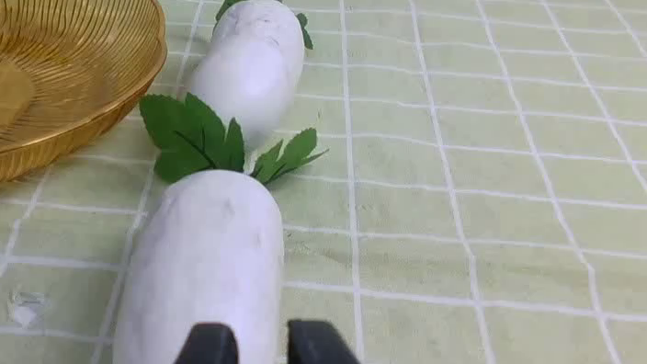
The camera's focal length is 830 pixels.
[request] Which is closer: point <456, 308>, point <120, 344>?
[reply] point <120, 344>
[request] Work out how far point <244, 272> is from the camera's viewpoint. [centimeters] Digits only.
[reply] 28.3
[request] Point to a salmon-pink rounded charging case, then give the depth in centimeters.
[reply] no salmon-pink rounded charging case in this image
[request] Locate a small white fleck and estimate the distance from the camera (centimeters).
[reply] <27, 306>, 32.5 cm
